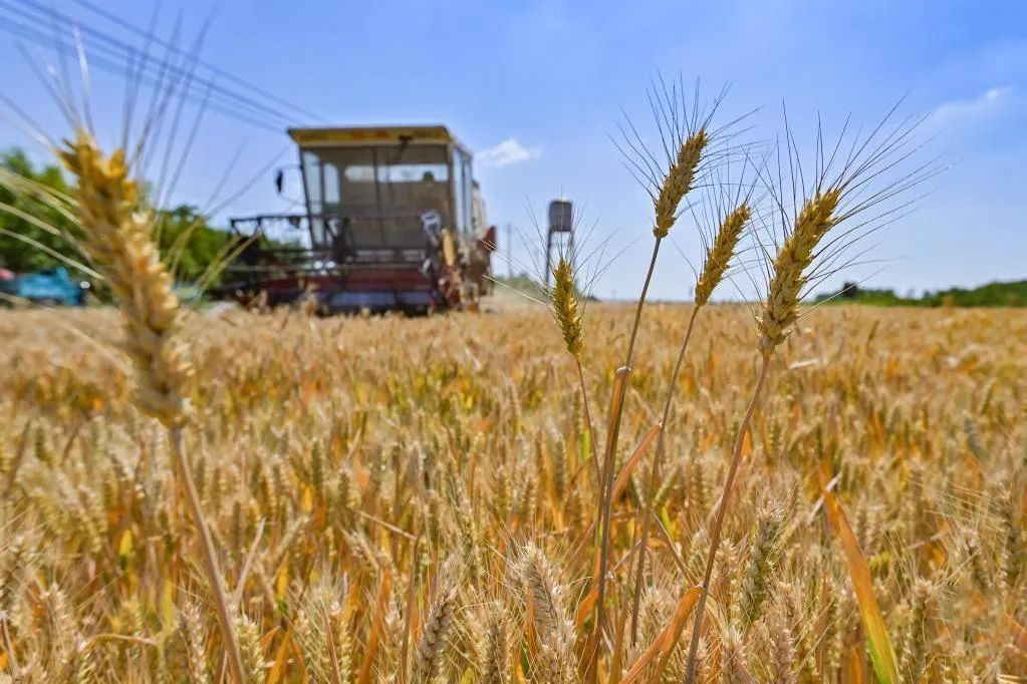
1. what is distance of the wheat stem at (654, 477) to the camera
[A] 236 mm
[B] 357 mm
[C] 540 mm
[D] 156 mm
C
